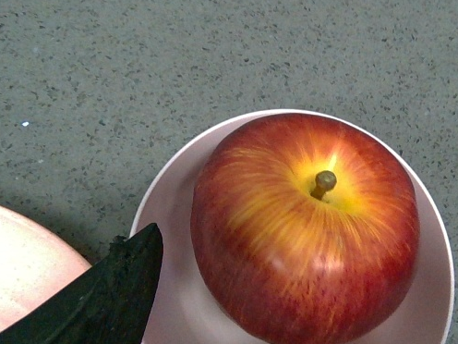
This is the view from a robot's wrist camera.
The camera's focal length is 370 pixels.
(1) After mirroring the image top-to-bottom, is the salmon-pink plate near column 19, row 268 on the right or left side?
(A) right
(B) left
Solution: (B)
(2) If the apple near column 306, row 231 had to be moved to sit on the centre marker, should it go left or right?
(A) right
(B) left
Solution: (B)
